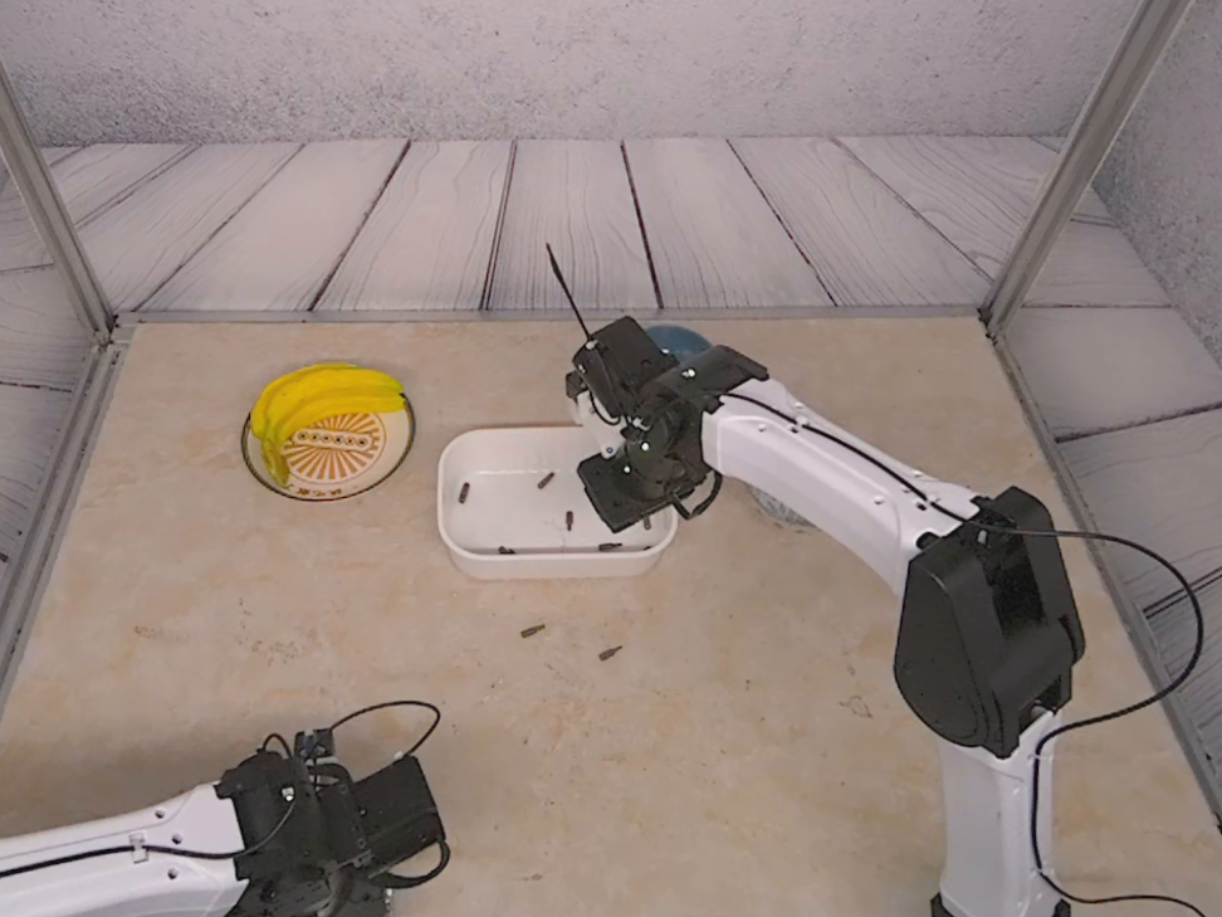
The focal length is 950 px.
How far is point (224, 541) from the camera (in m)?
1.02
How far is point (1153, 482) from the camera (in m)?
0.99
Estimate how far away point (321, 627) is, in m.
0.96
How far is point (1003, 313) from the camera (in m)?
1.24
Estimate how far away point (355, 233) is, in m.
1.17
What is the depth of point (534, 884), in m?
0.80
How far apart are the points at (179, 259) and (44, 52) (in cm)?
29.6
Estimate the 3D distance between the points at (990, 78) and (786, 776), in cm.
74.9
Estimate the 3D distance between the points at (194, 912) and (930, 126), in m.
1.03
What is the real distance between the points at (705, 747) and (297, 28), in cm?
81.4
